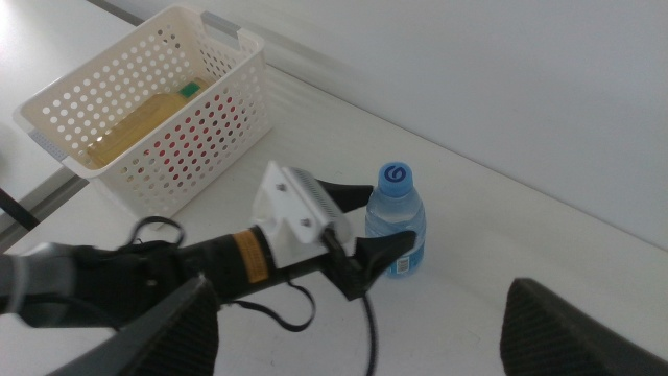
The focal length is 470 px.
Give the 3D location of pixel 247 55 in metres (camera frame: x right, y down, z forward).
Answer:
(-0.110, -0.168, 0.607)

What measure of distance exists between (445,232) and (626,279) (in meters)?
0.20

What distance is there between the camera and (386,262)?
418 mm

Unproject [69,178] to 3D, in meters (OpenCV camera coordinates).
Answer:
(-0.379, -0.013, 0.680)

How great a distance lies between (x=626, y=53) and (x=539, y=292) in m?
0.40

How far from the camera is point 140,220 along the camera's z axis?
22.98 inches

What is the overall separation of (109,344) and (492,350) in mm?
476

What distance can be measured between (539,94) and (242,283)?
0.36 metres

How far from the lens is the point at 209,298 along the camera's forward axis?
112mm

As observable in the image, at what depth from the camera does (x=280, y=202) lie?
374 mm

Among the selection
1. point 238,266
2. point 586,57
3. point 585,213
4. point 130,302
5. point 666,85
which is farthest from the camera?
point 585,213

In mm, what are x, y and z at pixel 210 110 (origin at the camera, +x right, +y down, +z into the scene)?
(-147, -92, 561)

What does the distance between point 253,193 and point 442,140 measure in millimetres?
270

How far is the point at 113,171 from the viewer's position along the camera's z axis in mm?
490

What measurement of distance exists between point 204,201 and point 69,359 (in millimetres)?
234

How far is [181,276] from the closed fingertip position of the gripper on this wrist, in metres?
0.28

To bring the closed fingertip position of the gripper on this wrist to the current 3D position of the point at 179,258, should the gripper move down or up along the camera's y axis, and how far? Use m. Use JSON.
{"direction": "down", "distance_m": 0.024}

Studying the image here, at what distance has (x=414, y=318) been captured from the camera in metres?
0.52

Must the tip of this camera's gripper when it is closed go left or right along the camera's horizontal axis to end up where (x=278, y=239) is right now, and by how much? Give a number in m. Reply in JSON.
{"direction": "left", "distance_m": 0.051}

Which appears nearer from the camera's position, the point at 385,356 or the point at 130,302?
the point at 130,302

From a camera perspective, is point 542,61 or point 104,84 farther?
point 104,84

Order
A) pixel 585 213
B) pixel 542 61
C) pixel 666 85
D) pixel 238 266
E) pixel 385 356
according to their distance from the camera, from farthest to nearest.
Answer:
pixel 585 213 > pixel 385 356 > pixel 542 61 > pixel 666 85 > pixel 238 266

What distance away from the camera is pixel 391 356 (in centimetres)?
50.1

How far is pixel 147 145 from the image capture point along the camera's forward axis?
509mm

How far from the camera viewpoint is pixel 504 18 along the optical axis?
464mm

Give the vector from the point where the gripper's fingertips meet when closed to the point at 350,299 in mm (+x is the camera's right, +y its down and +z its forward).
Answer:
(7, 62, 279)

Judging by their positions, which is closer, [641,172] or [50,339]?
[641,172]
